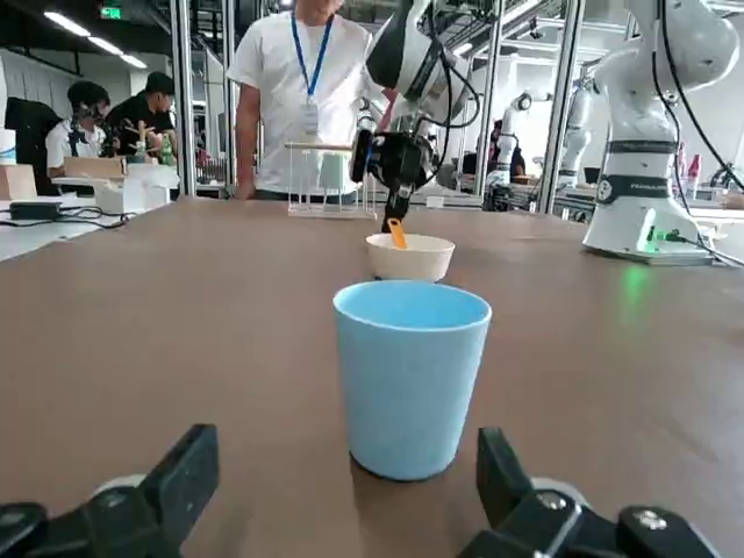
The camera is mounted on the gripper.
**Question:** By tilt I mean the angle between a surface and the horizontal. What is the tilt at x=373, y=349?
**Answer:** 79 deg.

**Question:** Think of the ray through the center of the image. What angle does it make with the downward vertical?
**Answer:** 75 deg.

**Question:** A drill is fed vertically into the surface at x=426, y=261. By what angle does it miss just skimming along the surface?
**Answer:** 10 deg.

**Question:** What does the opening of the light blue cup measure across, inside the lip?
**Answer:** 0.07m.

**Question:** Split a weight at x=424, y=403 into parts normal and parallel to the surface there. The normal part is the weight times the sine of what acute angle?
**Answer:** 9 deg.

